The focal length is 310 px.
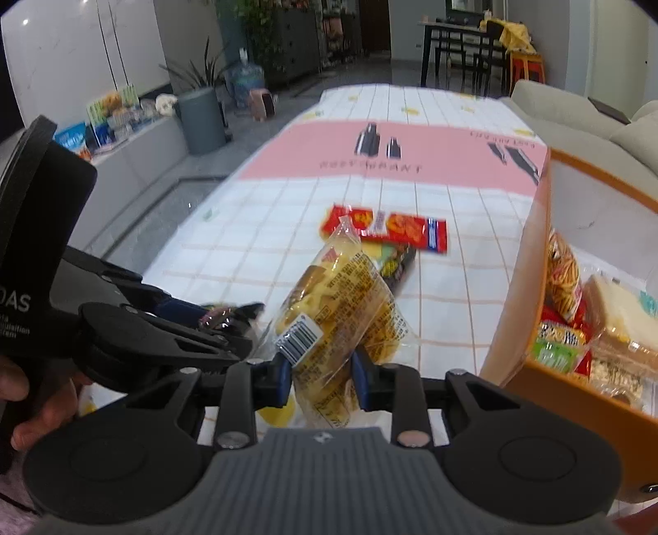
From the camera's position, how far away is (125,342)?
8.9 cm

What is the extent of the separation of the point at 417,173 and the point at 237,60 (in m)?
2.719

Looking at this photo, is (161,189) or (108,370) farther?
(161,189)

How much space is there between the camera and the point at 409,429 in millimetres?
60

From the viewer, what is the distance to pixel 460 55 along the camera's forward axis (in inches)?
121.76

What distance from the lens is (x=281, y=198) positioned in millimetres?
416

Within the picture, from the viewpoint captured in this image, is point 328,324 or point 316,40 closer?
point 328,324

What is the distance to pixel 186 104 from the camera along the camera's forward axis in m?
1.444

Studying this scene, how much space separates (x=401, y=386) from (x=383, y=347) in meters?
0.062

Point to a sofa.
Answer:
[576,119]

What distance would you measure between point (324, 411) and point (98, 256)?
138.6 cm

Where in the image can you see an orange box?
(535,264)

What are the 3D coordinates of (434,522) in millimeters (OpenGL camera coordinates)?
(17, -37, -34)

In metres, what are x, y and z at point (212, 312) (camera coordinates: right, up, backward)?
(-0.078, -0.024, -0.201)

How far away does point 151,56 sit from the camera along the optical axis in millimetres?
1395

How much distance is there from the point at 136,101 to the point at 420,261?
6.468 ft

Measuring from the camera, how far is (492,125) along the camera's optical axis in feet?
1.991

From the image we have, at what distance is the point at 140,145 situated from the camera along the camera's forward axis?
1.345 meters

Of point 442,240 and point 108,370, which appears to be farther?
point 442,240
